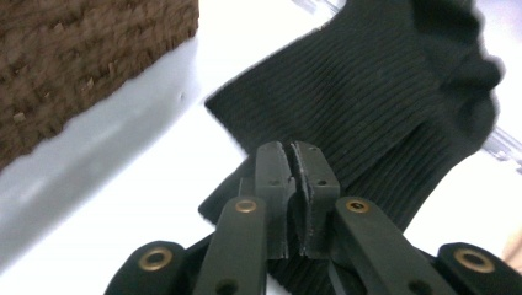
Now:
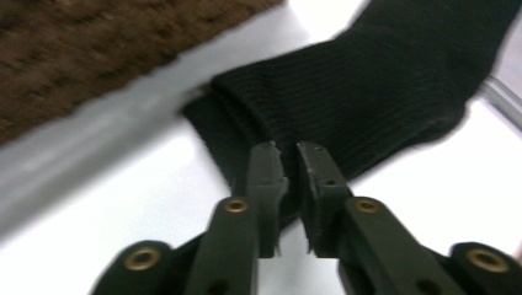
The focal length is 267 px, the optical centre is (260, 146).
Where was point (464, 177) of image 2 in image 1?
[427, 209]
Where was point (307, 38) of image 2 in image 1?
[229, 71]
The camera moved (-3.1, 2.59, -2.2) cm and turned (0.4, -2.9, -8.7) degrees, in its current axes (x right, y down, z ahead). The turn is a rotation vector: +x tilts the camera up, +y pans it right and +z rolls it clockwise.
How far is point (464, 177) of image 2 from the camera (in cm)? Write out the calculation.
Match in image 1: (427, 209)
Lens distortion: small
With the camera's turn undone = (427, 209) rotated by (-0.4, 2.9, 8.7) degrees = (435, 240)
Shift in y = 240 - 177 = 63 px
Pixels from centre = 240 - 146 = 94 px
Depth = (focal length × move down - pixels from centre × move ahead) / shift = (267 × 2.59 - 94 × (-2.2)) / 63 = (691.53 - (-206.8)) / 63 = 898.33 / 63 = 14.3 cm
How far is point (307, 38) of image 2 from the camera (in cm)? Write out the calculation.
Match in image 1: (229, 71)
Lens distortion: small
With the camera's turn undone = (229, 71) rotated by (-0.4, 2.9, 8.7) degrees = (254, 70)
Shift in x = 254 - 307 = -53 px
Pixels from centre = 254 - 260 = -6 px
Depth = (focal length × move right - pixels from centre × move ahead) / shift = (267 × (-3.1) - (-6) × (-2.2)) / (-53) = (-827.7 - 13.2) / (-53) = -840.9 / (-53) = 15.9 cm
